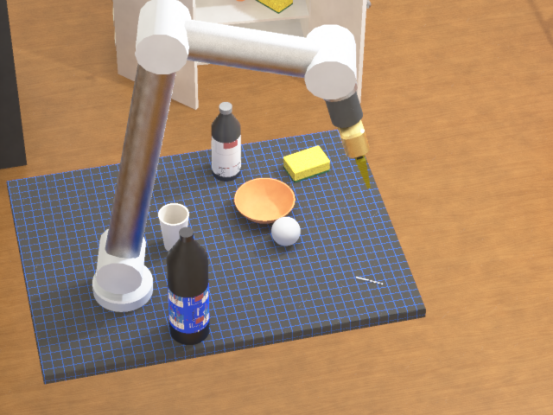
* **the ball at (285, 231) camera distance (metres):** 4.00
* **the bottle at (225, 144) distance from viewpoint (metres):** 4.11
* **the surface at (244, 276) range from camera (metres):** 3.98
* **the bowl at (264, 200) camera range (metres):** 4.15
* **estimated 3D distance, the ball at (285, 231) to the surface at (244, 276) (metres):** 0.14
